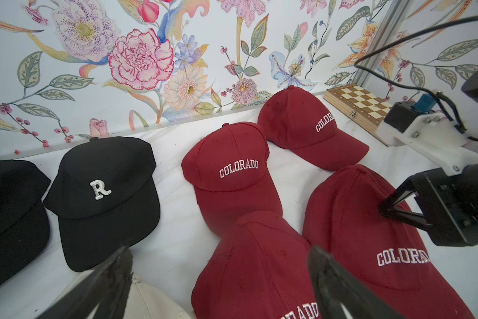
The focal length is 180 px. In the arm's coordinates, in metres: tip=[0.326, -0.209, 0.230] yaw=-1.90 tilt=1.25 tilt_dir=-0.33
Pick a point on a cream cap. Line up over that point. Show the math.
Cream cap: at (146, 301)
Spot straight below the gripper: (220, 300)
Gap right in the picture ≈ -0.081 m
Gap up in the picture ≈ 0.000 m
Picture right, in the arm's axes = (cos(yaw), sin(yaw)) = (cos(-1.90), sin(-1.90)) = (-0.323, -0.946)
Picture up, in the arm's axes = (-sin(yaw), cos(yaw)) = (0.946, -0.323)
Move = gap right · picture right + gap up · picture up = -0.081 · (-0.323, -0.946) + 0.000 · (0.946, -0.323) = (0.026, 0.077) m
Goal = tip + move = (0.326, -0.209) + (0.026, 0.077) = (0.352, -0.132) m
Length of the move = √(0.026² + 0.077²) = 0.081 m
Lined up already (within 0.02 m)? 0.081 ≥ 0.02, so no
